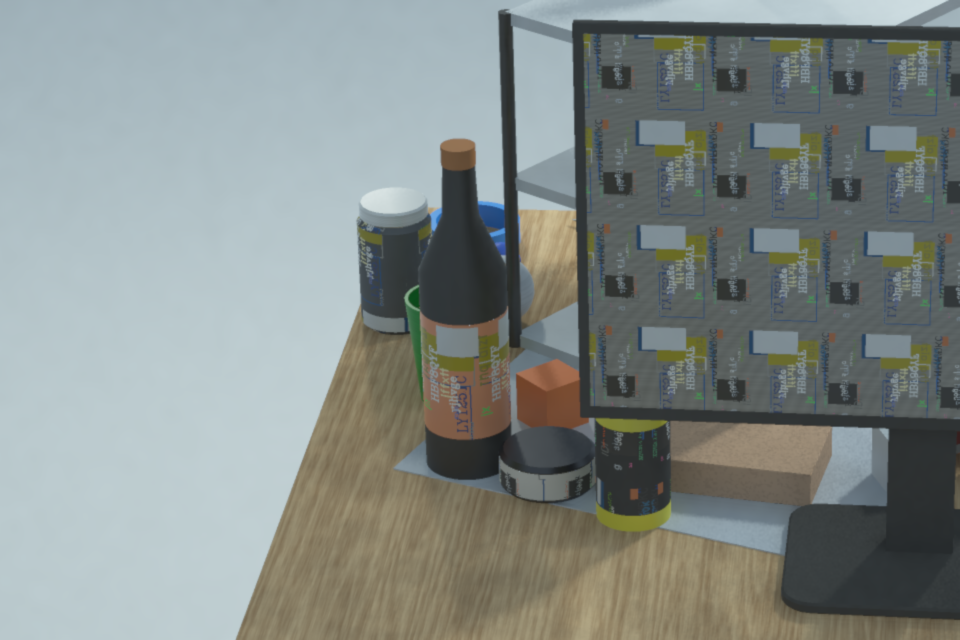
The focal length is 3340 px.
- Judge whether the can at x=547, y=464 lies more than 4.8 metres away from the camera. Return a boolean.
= False
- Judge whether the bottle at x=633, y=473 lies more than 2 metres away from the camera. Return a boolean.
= True
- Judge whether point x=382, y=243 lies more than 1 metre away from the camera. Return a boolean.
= True
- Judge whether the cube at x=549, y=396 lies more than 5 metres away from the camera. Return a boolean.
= False
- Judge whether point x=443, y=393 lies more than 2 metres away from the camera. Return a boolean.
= True
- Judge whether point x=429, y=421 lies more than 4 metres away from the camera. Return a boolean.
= False
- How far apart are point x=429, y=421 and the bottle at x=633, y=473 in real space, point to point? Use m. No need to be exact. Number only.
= 0.2
